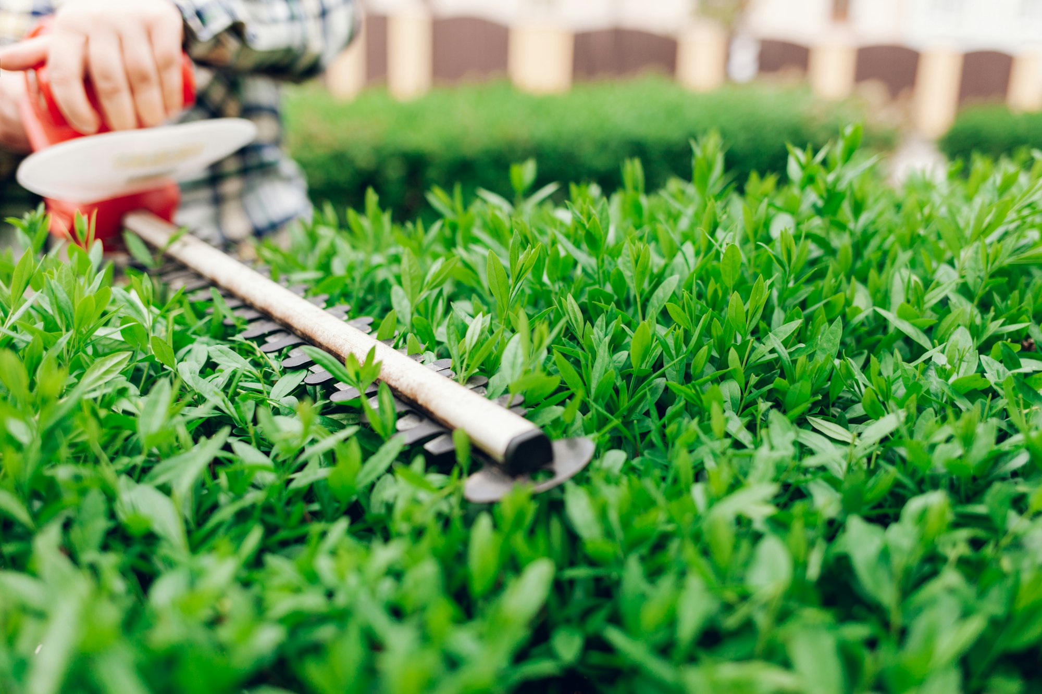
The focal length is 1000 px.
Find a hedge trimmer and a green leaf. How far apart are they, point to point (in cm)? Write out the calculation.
Hedge trimmer: pixel (263, 302), depth ≈ 67.7 cm
Green leaf: pixel (150, 512), depth ≈ 49.6 cm
Gap in the image plane ≈ 11.3 cm
Depth gap = 67.7 − 49.6 = 18.1 cm
Straight-line distance = √(gap in the image plane² + depth gap²) = √(11.3² + 18.1²) = 21.3 cm
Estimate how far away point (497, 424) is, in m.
0.510
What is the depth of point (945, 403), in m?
0.584
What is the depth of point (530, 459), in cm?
50.6
